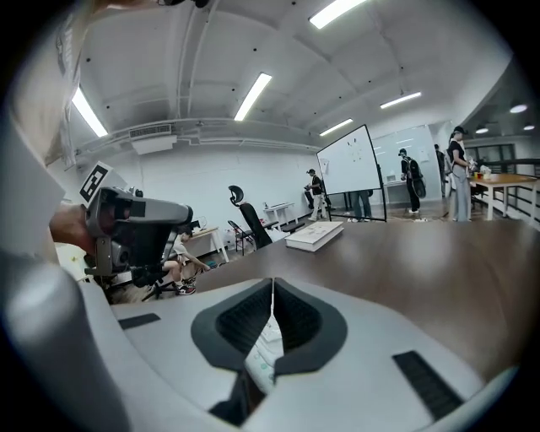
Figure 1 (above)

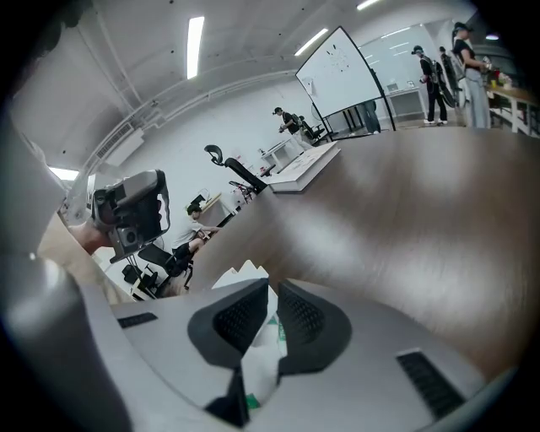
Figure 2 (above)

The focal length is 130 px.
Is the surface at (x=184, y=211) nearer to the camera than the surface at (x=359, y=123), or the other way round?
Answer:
surface at (x=184, y=211)
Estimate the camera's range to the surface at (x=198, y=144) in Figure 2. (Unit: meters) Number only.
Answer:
2.62
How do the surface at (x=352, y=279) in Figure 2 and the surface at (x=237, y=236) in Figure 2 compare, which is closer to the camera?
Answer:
surface at (x=352, y=279) in Figure 2
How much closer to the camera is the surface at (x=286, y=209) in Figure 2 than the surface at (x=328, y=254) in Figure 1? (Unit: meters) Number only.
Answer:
0.09
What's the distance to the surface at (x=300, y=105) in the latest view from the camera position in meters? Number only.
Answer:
3.77
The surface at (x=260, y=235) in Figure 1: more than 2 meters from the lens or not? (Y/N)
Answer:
N
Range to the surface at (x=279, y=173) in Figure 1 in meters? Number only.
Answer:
4.36
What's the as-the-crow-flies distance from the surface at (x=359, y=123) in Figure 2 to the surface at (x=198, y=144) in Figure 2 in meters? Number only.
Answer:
4.81
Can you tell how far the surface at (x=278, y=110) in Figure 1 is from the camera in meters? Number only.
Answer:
3.28
